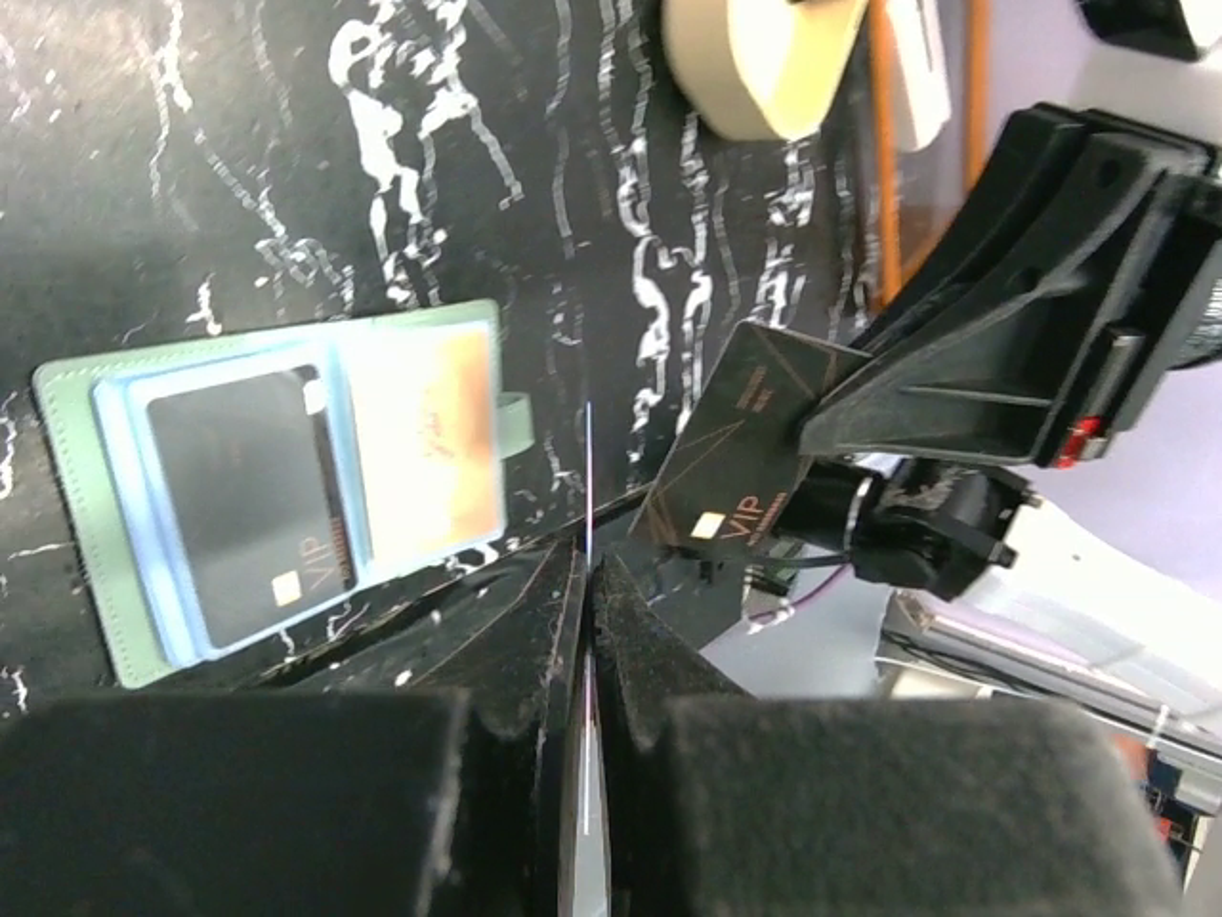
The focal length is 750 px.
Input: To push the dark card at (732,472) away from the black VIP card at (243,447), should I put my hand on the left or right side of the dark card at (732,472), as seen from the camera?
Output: left
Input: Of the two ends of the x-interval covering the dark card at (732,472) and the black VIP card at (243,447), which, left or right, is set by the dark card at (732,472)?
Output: right
